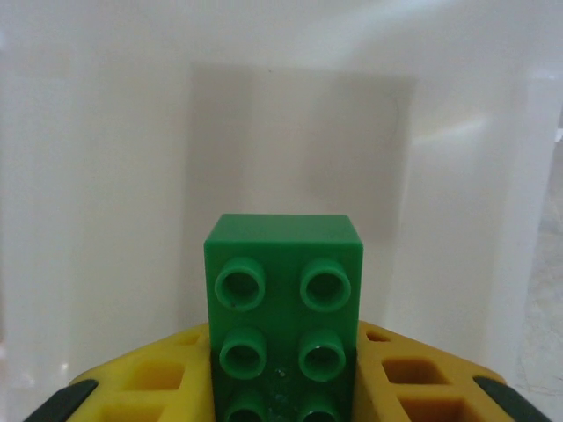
Input: Camera-to-green brick at (x=283, y=309) range? Answer in a sentence.
Output: The green brick at (x=283, y=309) lies at roughly 7.3 cm from the camera.
Input: So how far away from us is point (x=413, y=21) in this picture? Answer in a sentence.
Output: The distance from the camera to point (x=413, y=21) comes out to 14.5 cm.
Input: How far away from the viewer does point (x=29, y=17) sit? Tell me briefly.
Output: The camera is separated from point (x=29, y=17) by 15.9 cm.
Input: Tell me the distance between the camera and point (x=413, y=281). Tell me briefly.
Output: The distance between the lens and point (x=413, y=281) is 15.8 cm.
Input: What's the difference between how far point (x=279, y=69) is and how far point (x=303, y=296) is from the camera? Tell me briefly.
Output: The range offset of point (x=279, y=69) beyond point (x=303, y=296) is 8.3 cm.
Input: What's the straight distance from the green brick at (x=283, y=309) over to point (x=29, y=17)? Answer in a sentence.
Output: Point (x=29, y=17) lies at a distance from the green brick at (x=283, y=309) of about 18.3 cm.
Input: Tell me how far it is between point (x=303, y=296) and point (x=413, y=21). Tell me briefly.
Output: Going straight from point (x=303, y=296) to point (x=413, y=21) covers 13.5 cm.
Input: How far off is point (x=279, y=69) from point (x=335, y=164)? Answer in a sentence.
Output: The direct distance between point (x=335, y=164) and point (x=279, y=69) works out to 4.9 cm.
